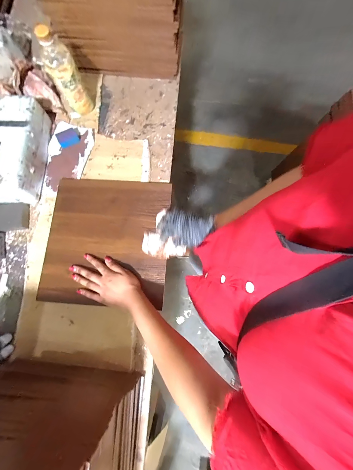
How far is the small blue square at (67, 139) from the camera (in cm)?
56.5
